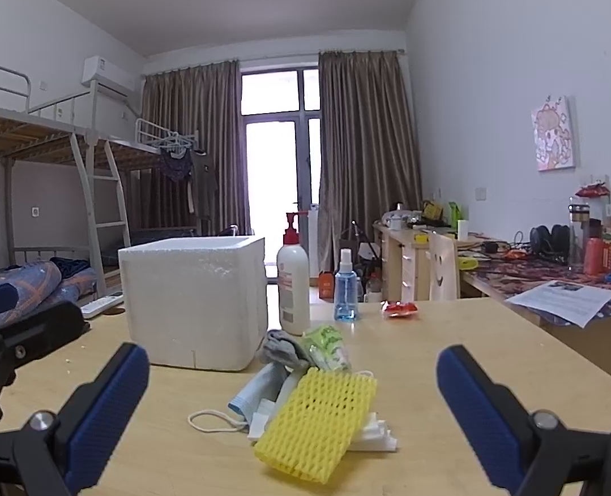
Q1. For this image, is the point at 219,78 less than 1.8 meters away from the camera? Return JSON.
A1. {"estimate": false}

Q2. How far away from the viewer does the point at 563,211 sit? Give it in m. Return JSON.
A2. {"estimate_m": 1.15}

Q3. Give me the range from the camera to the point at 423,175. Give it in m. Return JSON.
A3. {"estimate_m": 3.55}

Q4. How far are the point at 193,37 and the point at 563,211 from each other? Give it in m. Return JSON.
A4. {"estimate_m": 4.15}

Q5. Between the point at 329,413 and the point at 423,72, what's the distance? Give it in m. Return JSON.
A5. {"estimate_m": 3.63}

